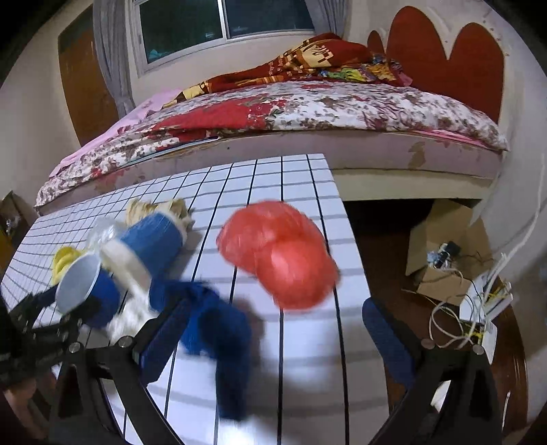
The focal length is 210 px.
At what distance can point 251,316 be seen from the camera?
166mm

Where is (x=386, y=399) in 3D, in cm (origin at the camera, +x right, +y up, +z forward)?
(7.8, -11.5, 9.8)

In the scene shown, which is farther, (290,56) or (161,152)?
(290,56)

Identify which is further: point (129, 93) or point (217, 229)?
point (129, 93)

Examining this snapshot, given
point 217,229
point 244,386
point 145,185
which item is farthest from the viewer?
point 145,185

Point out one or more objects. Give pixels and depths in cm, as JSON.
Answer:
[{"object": "white grid-patterned table", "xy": [301, 377], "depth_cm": 12.5}, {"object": "red plastic bag", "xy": [280, 253], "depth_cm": 15.3}, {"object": "cardboard box", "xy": [441, 246], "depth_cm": 63.8}, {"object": "dark blue cloth", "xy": [219, 329], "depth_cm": 12.1}]

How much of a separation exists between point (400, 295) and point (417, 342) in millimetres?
650

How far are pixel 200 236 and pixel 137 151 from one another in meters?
0.372

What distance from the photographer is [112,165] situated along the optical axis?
422mm

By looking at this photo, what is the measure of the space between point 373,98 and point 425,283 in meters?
0.559

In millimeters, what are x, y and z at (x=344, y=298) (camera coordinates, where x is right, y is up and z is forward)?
(58, -53, 164)

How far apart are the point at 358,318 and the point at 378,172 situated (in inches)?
16.65

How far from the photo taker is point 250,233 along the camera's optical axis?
6.54 inches

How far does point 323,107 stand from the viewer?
1.236ft

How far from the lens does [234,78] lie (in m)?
1.065

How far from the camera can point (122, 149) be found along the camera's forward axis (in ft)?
1.362

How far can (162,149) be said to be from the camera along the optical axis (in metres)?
0.415

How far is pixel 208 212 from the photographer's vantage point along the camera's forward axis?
0.910 ft
